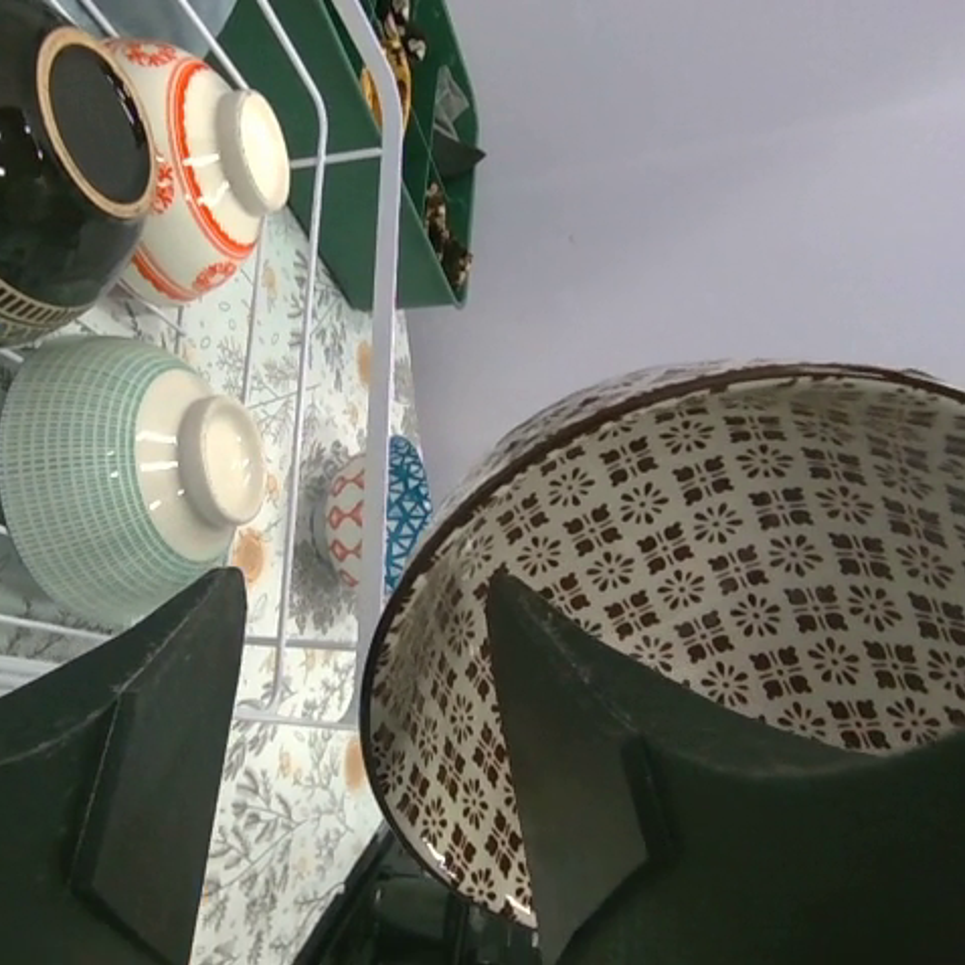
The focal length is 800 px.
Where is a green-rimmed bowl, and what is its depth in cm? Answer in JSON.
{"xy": [128, 466], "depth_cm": 26.2}
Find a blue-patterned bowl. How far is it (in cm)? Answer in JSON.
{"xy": [338, 524], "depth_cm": 48.9}
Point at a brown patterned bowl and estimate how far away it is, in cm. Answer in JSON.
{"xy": [802, 537], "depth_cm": 16.3}
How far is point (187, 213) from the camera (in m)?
0.32
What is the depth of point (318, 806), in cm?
51.1
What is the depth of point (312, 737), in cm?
50.9
